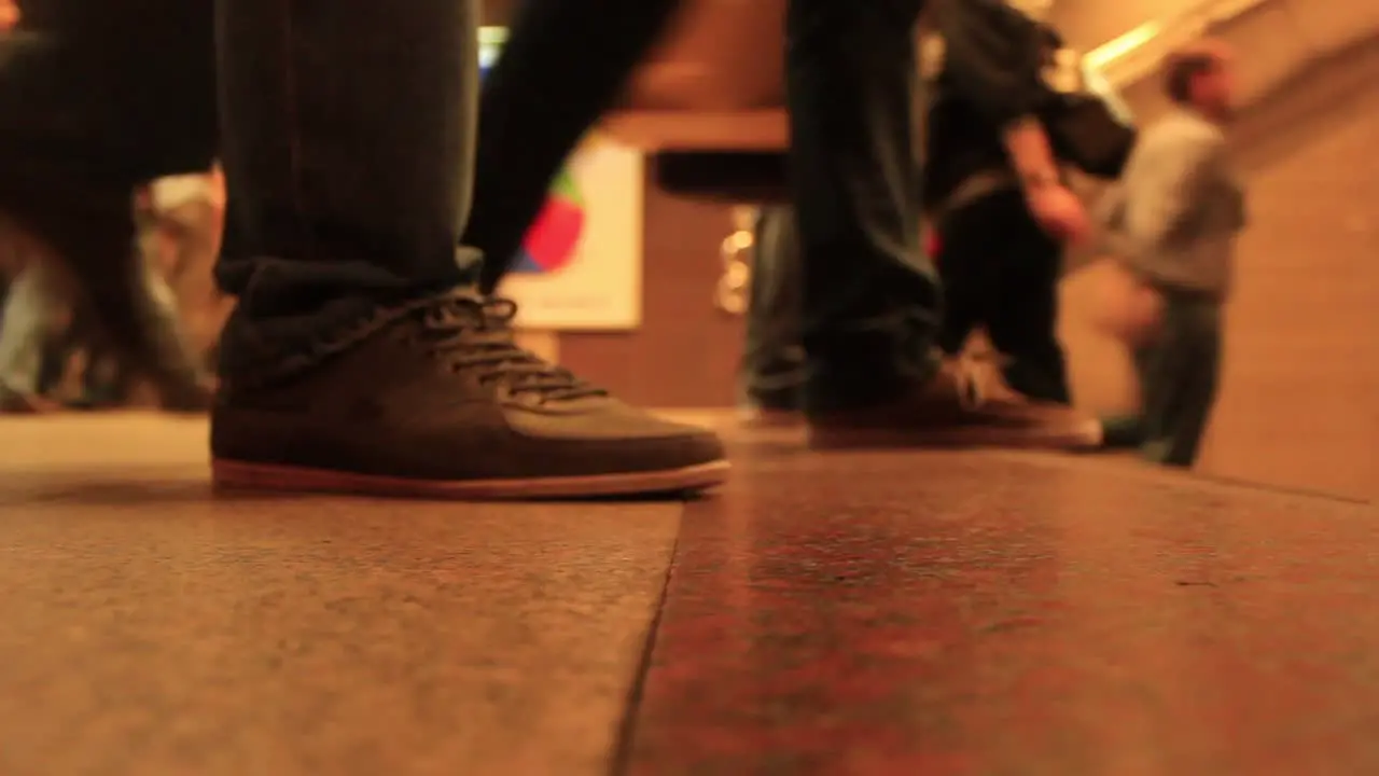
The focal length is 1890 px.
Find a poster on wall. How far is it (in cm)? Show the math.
Position in the image: (582, 237)
Endpoints: (505, 30), (587, 329)
Apparent span = sqrt((587 - 505)^2 + (329 - 30)^2) = 310 px
Physical span: about 66.5 cm
Distance = focal length * physical span / apparent span = 1890 * 66.5 / 310 = 405.4 cm
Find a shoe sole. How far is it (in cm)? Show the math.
Position in the image: (463, 487)
Endpoints: (211, 480), (720, 484)
Apparent span = sqrt((720 - 211)^2 + (484 - 480)^2) = 509 px
Physical span: about 30.4 cm
Distance = focal length * physical span / apparent span = 1890 * 30.4 / 509 = 112.9 cm
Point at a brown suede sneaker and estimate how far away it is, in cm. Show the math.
Position in the image: (451, 421)
Endpoints: (216, 409), (715, 438)
Apparent span = sqrt((715 - 216)^2 + (438 - 409)^2) = 500 px
Physical span: about 29.9 cm
Distance = focal length * physical span / apparent span = 1890 * 29.9 / 500 = 113.0 cm
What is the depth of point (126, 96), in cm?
136.5
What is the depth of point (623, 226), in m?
4.044
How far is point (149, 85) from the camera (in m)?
1.348
